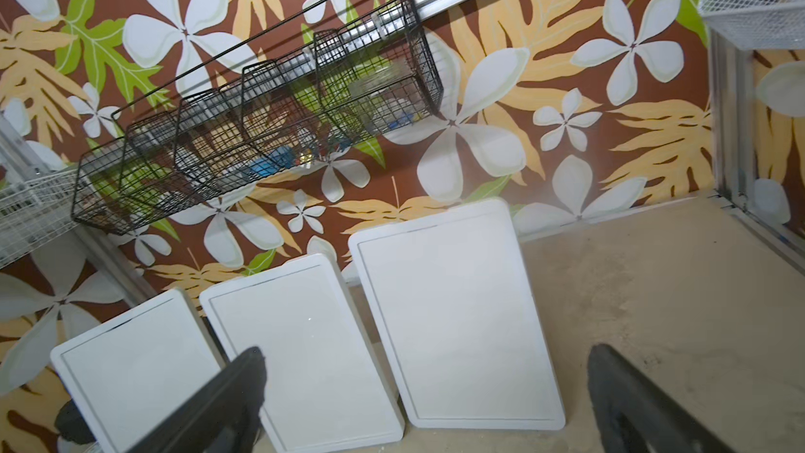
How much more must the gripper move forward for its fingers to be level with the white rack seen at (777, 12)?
17.6 centimetres.
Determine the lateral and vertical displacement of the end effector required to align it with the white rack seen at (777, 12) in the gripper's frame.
22.9 centimetres to the right, 8.3 centimetres up.
